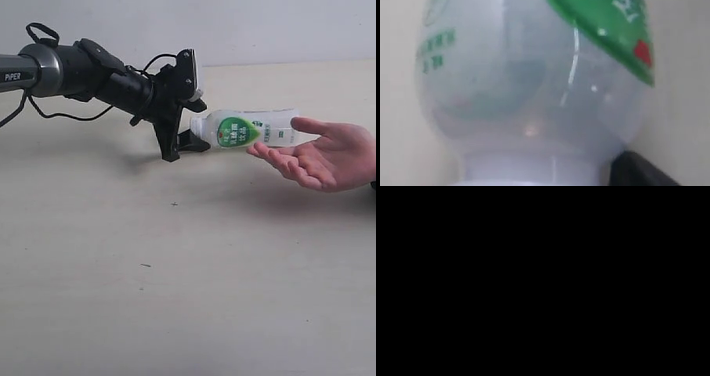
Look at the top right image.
- How do I reposition the tool tip sideways and up or down so it's aimed at the bottle @ (497, 76), in cm?
= 0.1 right, then 3.7 up
- Tell me how far into the scene the bottle @ (497, 76) sits, measured from the camera. I need it in cm. Digits only.
= 9.2
